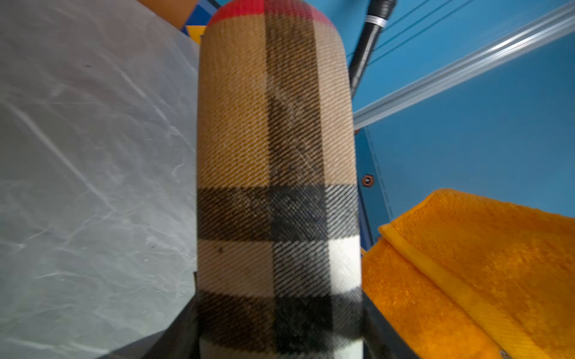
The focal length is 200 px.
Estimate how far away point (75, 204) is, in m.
0.209
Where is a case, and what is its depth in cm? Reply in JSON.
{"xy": [277, 155], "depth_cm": 6.5}
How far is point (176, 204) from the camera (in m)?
0.287
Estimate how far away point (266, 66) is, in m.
0.068
